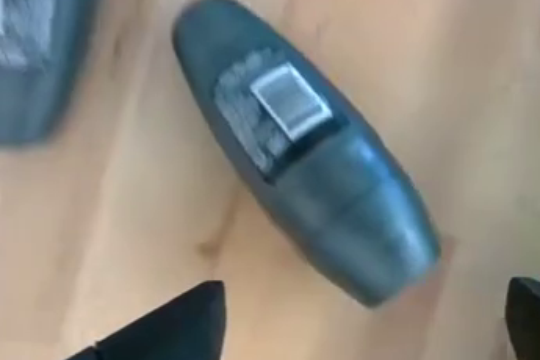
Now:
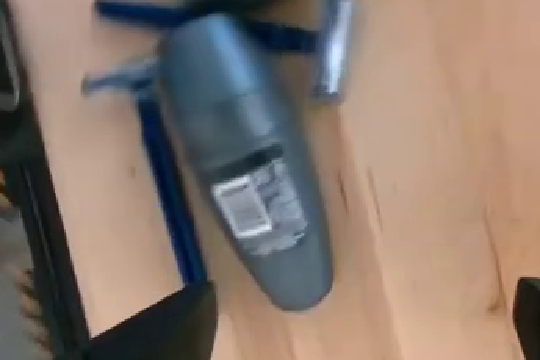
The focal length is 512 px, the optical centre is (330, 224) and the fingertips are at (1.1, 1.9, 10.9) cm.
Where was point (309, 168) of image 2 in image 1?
[89, 3]
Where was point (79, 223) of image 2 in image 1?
out of view
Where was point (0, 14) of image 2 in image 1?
out of view
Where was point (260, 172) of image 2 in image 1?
out of view
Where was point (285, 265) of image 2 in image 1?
out of view
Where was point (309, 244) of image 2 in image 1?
[42, 80]
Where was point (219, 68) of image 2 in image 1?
out of view
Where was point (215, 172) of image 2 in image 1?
out of view
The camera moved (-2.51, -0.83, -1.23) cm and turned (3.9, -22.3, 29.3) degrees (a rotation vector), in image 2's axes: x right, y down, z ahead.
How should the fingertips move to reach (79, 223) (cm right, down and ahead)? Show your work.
Match in image 1: out of view, so can't triangulate
Depth ~ 23.4 cm
Right of the camera = (x - centre x) * depth / focal length = (79 - 330) * 23.4 / 512 = -11.5 cm
Down from the camera = (y - centre y) * depth / focal length = (223 - 224) * 23.4 / 512 = 0.0 cm
From the fingertips = (right, down, depth) - fingertips = (-11.5, 0.0, 23.4) - (1.1, 1.9, 10.9) = (-12.6, -1.9, 12.5) cm
If I closed now, would that point be between the fingertips? no
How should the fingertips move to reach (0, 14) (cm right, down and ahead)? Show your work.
Match in image 1: out of view, so can't triangulate
Depth ~ 22.4 cm
Right of the camera ~ -14.6 cm
Down from the camera ~ -9.3 cm
From the fingertips = (right, down, depth) - fingertips = (-14.6, -9.3, 22.4) - (1.1, 1.9, 10.9) = (-15.7, -11.2, 11.5) cm
If I closed now, would that point be between the fingertips? no
